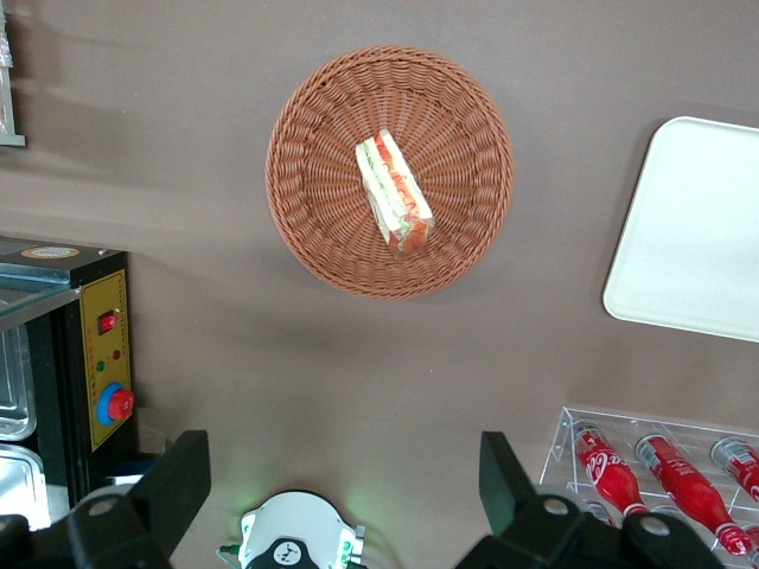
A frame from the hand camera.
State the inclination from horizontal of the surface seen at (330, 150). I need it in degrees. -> 3 deg
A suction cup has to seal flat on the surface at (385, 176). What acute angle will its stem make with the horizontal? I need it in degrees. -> 42 deg
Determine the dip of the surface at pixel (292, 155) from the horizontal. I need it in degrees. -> 57 deg
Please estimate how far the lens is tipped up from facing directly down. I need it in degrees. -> 16 deg
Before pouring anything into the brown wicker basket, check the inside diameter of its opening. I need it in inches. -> 11 in
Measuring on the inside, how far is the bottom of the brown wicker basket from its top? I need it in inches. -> 2 in
